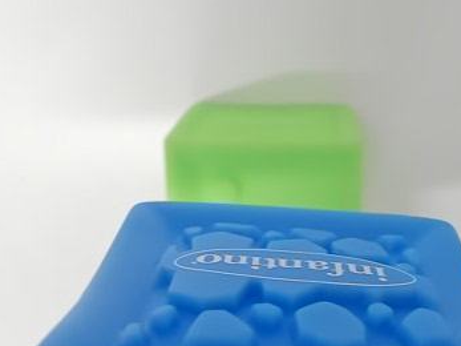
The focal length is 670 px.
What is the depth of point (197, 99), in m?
0.230
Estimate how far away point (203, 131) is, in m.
0.195
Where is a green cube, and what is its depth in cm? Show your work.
Pixel: (231, 153)
Endpoints: (166, 154), (361, 157)
Span in pixels = sqrt((361 - 166)^2 + (157 - 154)^2) = 195 px
Actual span ≈ 5.3 cm
Distance from the camera = focal length * actual span / span in pixels = 670 * 5.3 / 195 = 18.2 cm
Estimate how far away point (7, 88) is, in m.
0.229
